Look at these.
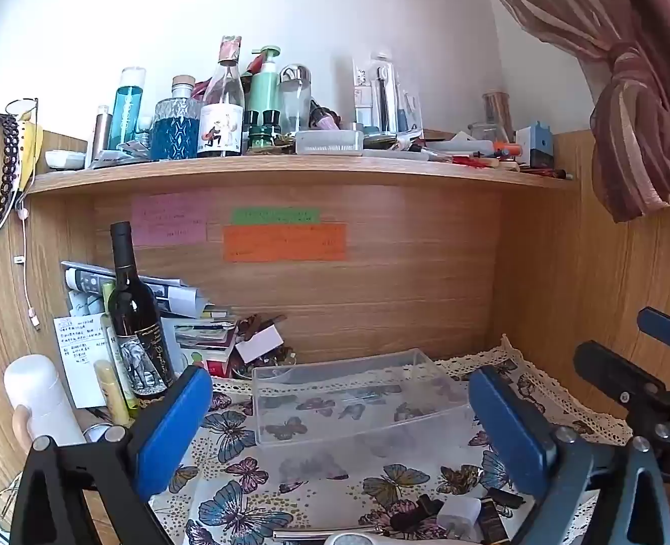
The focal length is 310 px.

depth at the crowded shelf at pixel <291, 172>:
30.1cm
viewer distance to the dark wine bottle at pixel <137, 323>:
31.2cm
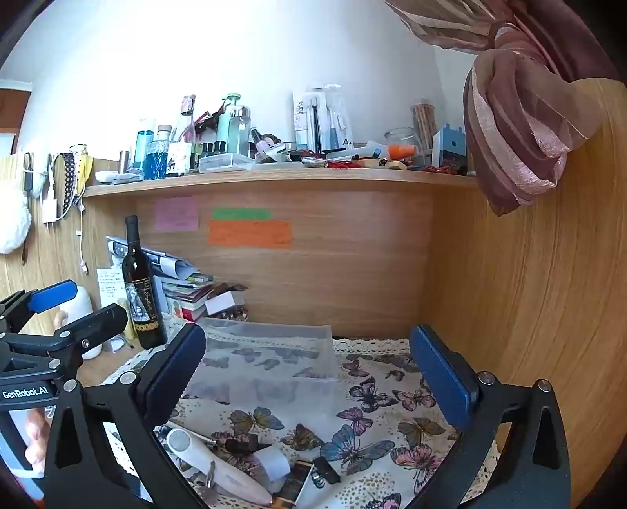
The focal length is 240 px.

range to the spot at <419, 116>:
38.3cm
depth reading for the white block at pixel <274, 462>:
19.1cm
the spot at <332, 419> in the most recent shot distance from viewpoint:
29.7cm
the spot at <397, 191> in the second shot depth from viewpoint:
47.9cm
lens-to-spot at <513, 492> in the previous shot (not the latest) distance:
23.7cm
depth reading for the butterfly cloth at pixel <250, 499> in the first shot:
25.2cm
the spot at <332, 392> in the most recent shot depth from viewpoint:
29.8cm
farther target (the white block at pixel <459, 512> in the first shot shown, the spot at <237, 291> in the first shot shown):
the spot at <237, 291> in the first shot shown
